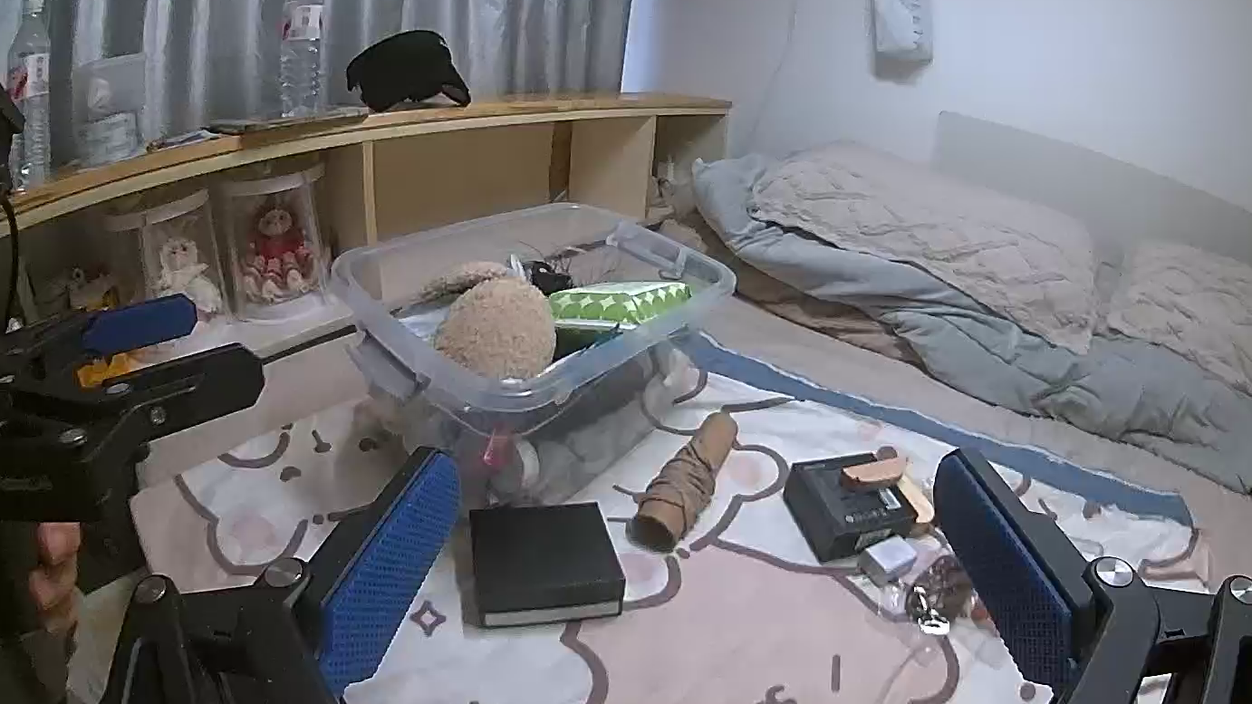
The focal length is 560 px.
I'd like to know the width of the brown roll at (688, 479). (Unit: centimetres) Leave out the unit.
5.6
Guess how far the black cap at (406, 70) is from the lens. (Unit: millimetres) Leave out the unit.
697
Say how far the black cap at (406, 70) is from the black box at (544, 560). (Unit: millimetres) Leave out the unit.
694
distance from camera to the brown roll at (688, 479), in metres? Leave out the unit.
0.511
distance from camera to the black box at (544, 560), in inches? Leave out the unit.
14.9
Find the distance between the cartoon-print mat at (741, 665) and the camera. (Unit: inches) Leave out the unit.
13.9
